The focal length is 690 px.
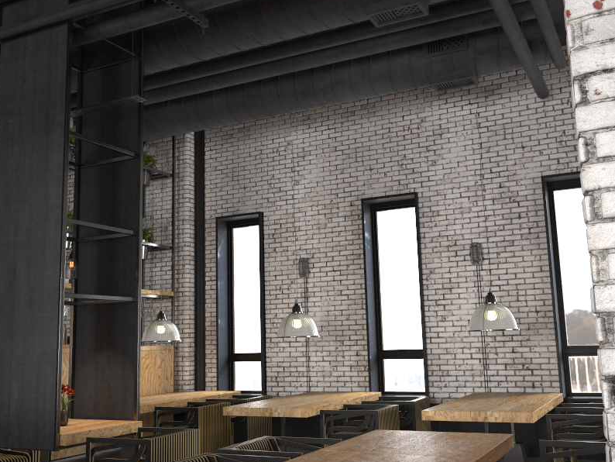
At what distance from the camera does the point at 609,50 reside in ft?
5.14

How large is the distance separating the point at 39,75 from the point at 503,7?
4138 millimetres

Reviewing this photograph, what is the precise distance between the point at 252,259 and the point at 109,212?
4036mm

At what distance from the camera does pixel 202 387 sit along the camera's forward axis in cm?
1035

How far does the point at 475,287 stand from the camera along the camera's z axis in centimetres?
871

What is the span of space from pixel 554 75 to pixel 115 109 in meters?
5.37

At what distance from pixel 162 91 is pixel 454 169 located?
389cm

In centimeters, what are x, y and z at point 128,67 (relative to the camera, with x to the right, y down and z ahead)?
(-180, -165, 692)

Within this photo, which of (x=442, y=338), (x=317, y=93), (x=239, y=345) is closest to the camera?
(x=317, y=93)

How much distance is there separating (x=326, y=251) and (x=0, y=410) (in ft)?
16.5

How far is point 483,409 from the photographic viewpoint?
633 centimetres

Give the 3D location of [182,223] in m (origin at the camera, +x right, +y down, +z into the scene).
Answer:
(-1.93, -0.11, 10.58)

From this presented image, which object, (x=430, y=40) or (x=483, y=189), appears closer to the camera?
(x=430, y=40)

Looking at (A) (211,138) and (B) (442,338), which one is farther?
(A) (211,138)

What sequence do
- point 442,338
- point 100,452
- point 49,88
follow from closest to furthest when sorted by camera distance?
1. point 49,88
2. point 442,338
3. point 100,452

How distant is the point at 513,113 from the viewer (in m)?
8.77

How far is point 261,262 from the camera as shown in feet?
33.2

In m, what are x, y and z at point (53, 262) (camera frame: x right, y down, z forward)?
(-2.09, 0.26, 5.67)

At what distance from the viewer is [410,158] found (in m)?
9.34

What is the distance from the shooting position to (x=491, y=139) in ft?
29.1

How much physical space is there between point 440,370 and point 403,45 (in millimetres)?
4104

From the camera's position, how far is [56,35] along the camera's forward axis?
236 inches

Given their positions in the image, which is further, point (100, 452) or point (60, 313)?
point (100, 452)
